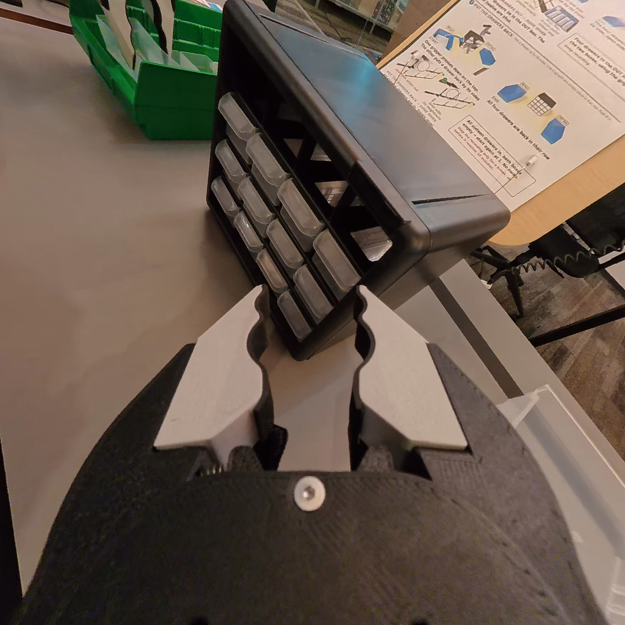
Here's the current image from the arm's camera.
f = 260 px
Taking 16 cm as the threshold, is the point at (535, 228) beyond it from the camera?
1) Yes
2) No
1
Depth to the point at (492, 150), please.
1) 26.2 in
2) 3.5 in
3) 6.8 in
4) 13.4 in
4
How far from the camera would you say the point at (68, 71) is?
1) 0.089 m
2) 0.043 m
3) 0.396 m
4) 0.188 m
3
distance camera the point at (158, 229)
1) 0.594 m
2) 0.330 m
2
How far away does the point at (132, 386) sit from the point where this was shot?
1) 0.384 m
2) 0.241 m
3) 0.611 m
2
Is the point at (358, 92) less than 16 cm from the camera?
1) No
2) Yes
1
